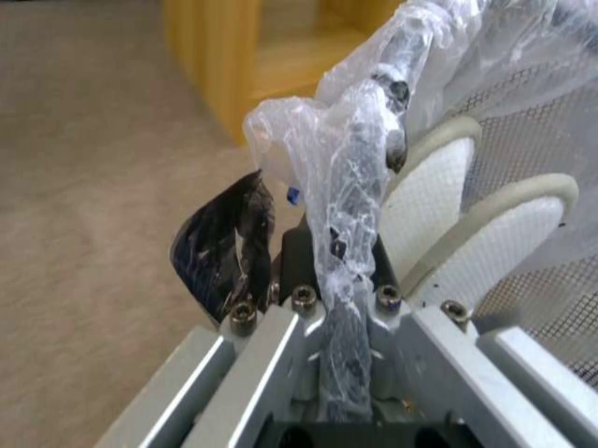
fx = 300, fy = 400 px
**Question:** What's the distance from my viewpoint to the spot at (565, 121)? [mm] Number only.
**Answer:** 148

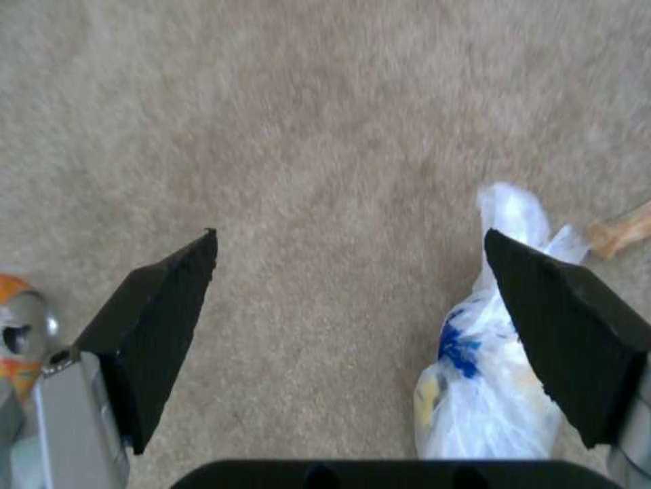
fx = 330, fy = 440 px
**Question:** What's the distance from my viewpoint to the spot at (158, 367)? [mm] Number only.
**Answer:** 89

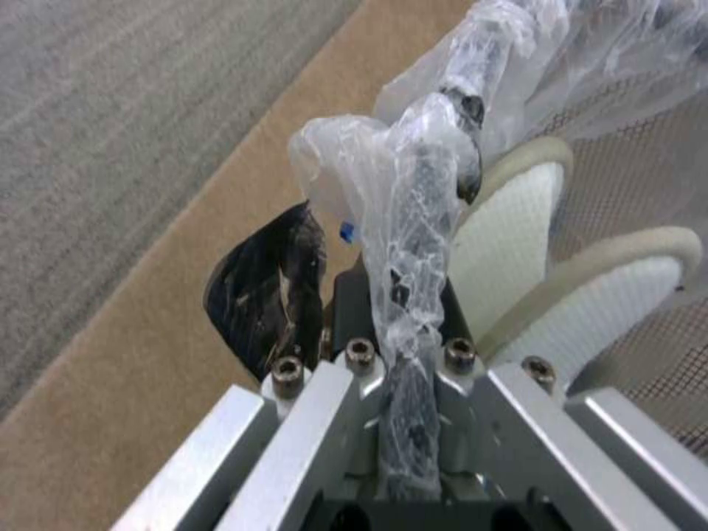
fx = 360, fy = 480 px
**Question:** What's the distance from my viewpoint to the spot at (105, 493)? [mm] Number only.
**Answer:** 337

